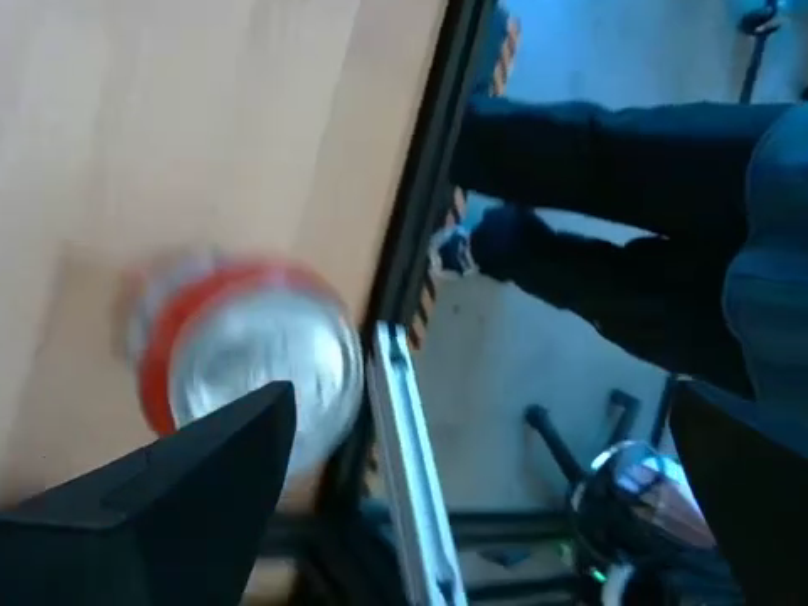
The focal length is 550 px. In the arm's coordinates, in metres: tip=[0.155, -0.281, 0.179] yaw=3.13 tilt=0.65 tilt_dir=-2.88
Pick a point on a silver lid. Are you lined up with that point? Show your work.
Silver lid: at (278, 335)
Where the gripper would land, going straight down: (331, 340)
Offset right in the image ≈ -0.016 m
Offset up in the image ≈ 0.004 m
Image right, in the arm's axes = (cos(yaw), sin(yaw)) = (cos(3.13), sin(3.13)) = (-1.000, 0.012)
Image up, in the arm's axes = (-sin(yaw), cos(yaw)) = (-0.012, -1.000)
Move = offset right × image right + offset up × image up = -0.016 × (-1.000, 0.012) + 0.004 × (-0.012, -1.000) = (0.016, -0.004) m
New position = tip + move = (0.155, -0.281) + (0.016, -0.004) = (0.171, -0.285) m
Distance to move = √(0.016² + (-0.004)²) = 0.016 m
Lined up (within 0.02 m)? 0.016 < 0.02, so yes
